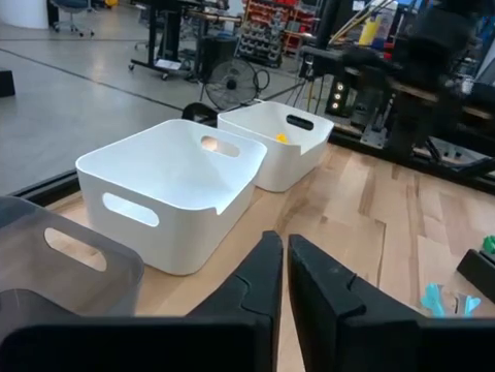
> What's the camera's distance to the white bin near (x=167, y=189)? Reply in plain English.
Depth: 442 millimeters.
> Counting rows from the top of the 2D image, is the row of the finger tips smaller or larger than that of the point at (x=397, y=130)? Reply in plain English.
The row number is larger for the finger tips.
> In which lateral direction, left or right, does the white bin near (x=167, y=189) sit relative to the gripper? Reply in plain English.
It's left for the white bin near (x=167, y=189).
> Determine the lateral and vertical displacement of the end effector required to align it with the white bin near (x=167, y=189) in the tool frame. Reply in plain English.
Move the gripper 127 millimeters left and 96 millimeters down.
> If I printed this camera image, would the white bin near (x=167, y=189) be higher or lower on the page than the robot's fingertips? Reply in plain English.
In the camera image, the white bin near (x=167, y=189) appears higher than the robot's fingertips.
